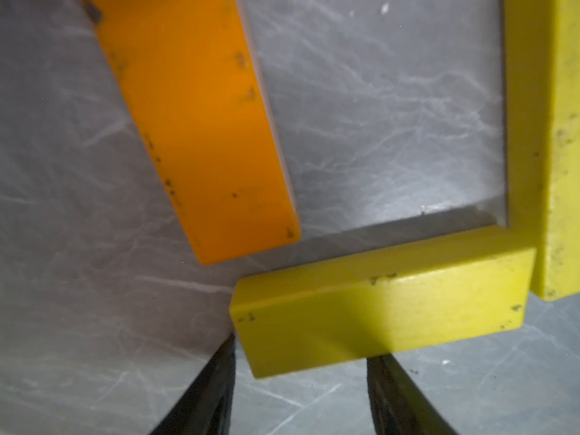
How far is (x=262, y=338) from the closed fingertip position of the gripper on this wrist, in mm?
28

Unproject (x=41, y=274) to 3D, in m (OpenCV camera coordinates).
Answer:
(-0.081, 0.017, 0.085)

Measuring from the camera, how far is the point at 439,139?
68 millimetres

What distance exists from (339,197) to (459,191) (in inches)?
1.51

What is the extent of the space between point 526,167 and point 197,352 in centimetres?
12.3

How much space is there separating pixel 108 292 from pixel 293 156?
7.7 cm

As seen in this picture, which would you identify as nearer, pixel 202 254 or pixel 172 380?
pixel 202 254

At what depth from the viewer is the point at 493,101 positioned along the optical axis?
0.064m

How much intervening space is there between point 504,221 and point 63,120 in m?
0.134

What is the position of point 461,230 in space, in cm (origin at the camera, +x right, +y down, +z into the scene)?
(5.8, 0.4, 7.8)

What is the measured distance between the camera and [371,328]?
7.5 centimetres

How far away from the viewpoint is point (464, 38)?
0.059 metres

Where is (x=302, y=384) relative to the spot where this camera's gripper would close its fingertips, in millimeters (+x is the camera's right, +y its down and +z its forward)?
(0, 18, 9)

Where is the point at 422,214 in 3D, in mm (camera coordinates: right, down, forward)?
(43, -1, 76)

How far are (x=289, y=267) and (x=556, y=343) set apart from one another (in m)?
0.119

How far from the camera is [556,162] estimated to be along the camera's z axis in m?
0.056

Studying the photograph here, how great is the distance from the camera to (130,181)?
0.241 ft

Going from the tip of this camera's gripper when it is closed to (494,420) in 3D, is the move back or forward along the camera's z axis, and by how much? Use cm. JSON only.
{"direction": "forward", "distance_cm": 2.0}

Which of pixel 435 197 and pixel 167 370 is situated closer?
pixel 435 197

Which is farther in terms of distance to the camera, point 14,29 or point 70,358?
point 70,358

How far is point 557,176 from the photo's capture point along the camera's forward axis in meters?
0.058

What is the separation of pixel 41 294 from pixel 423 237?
0.429 feet

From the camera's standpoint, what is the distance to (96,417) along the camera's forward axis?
0.367ft

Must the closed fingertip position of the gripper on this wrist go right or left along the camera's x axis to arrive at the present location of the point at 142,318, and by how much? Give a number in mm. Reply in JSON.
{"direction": "left", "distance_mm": 59}

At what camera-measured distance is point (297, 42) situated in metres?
0.060
